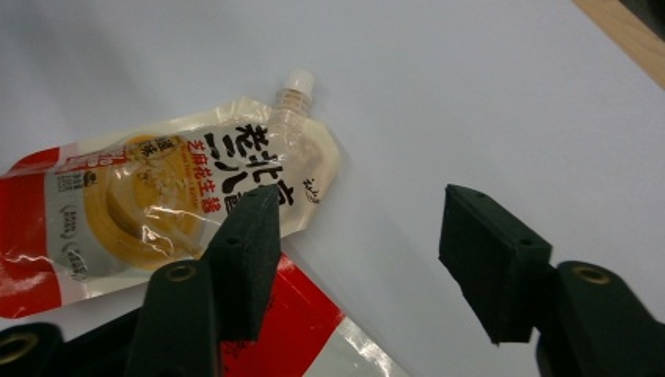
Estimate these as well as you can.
Which is the far one, the pouch at (168,195) or point (385,219)? Tell me briefly. Answer: Point (385,219) is further.
From where this photo was taken, how far away is point (311,145) (m)? Tell me briefly. Answer: That's 0.192 m.
What is the true 3D distance from the pouch at (168,195) to point (311,145) (m)? Tell me briefly. Answer: My estimate is 0.078 m.
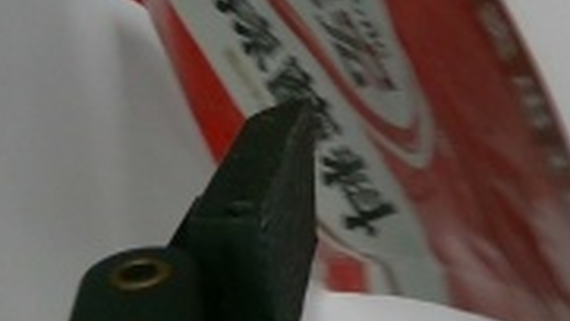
From where this photo was taken, how far away is point (51,70) (m)? Tell me briefly. Answer: That's 0.293 m.
What is the true 3D distance from point (269,165) to point (39,136) (m)? Tell me briefly. Answer: My estimate is 0.220 m.
